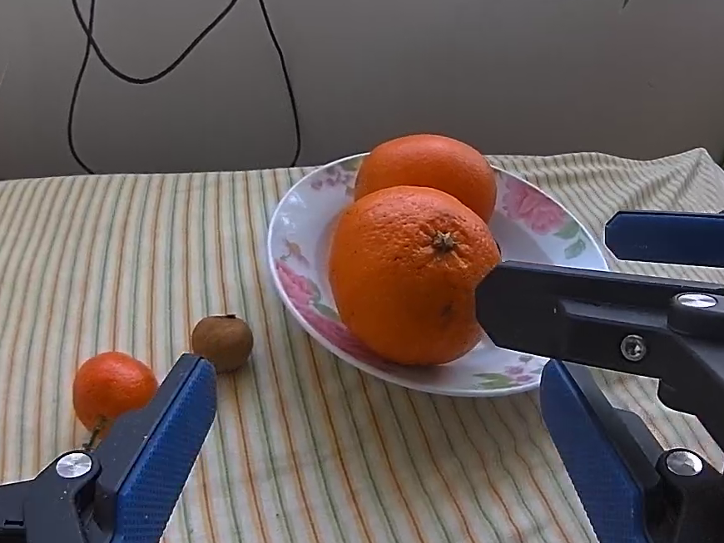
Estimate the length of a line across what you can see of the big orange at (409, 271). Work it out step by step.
Real size: about 6.7 cm
Endpoints: (389, 360), (429, 189)
Apparent size = sqrt((429 - 389)^2 + (360 - 189)^2) = 176 px
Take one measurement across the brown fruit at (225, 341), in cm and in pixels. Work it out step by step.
Real size: about 2.6 cm
Endpoints: (199, 321), (247, 358)
Apparent size = sqrt((247 - 199)^2 + (358 - 321)^2) = 61 px
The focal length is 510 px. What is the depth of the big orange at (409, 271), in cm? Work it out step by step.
Distance from the camera = focal length * real size / apparent size = 510 * 6.7 / 176 = 19.4 cm
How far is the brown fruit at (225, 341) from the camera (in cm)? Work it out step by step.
Distance from the camera = focal length * real size / apparent size = 510 * 2.6 / 61 = 21.7 cm
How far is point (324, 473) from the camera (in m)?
0.184
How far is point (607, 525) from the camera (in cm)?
7.0
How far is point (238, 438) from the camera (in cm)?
19.0
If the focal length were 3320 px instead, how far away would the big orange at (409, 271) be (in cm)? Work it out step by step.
Distance from the camera = focal length * real size / apparent size = 3320 * 6.7 / 176 = 126.4 cm
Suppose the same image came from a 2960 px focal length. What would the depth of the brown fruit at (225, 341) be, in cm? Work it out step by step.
Distance from the camera = focal length * real size / apparent size = 2960 * 2.6 / 61 = 126.2 cm
